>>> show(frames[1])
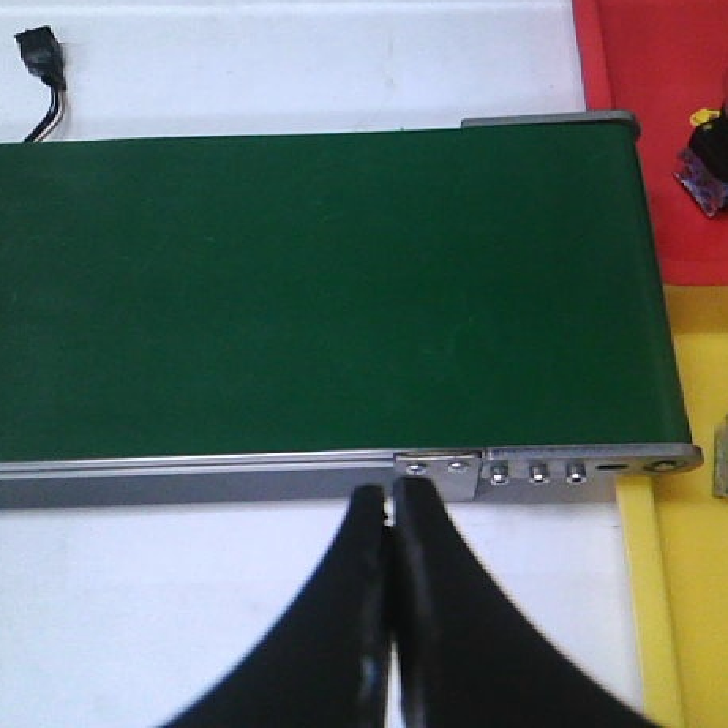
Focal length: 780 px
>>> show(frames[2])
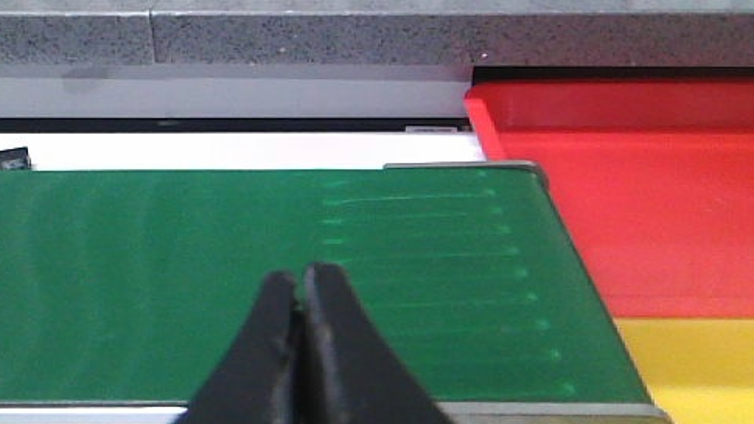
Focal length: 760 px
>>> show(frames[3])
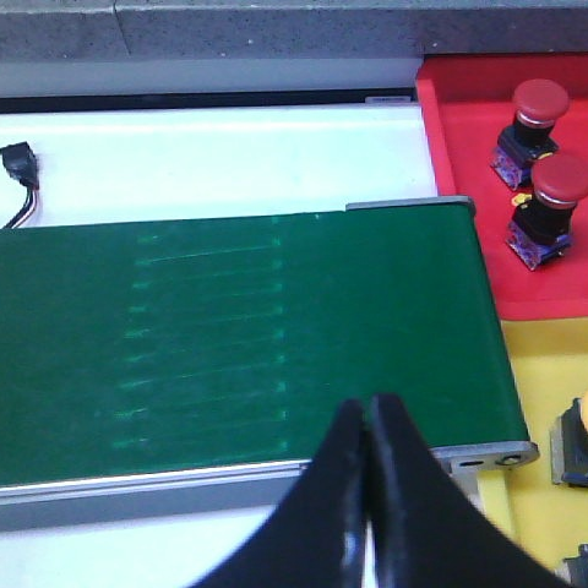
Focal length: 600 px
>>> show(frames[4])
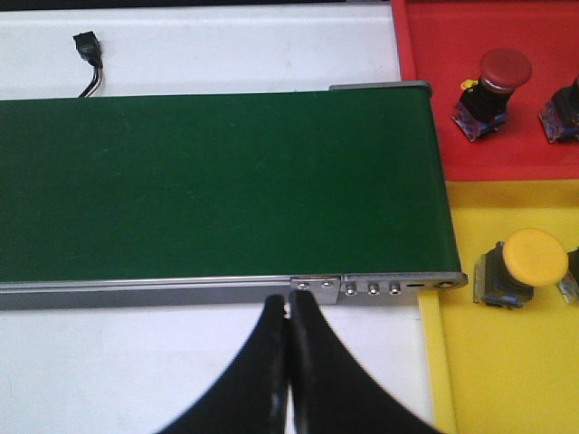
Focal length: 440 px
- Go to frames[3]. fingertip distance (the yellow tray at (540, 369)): 287 millimetres
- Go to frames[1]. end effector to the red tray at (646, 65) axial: 377 millimetres
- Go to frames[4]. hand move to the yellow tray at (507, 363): right by 154 millimetres, down by 147 millimetres, forward by 166 millimetres
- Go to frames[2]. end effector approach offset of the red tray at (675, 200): 321 millimetres
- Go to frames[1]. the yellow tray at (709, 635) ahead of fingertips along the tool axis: 158 millimetres
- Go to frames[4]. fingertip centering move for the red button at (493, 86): right by 154 millimetres, up by 36 millimetres
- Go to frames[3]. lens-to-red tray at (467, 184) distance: 469 millimetres
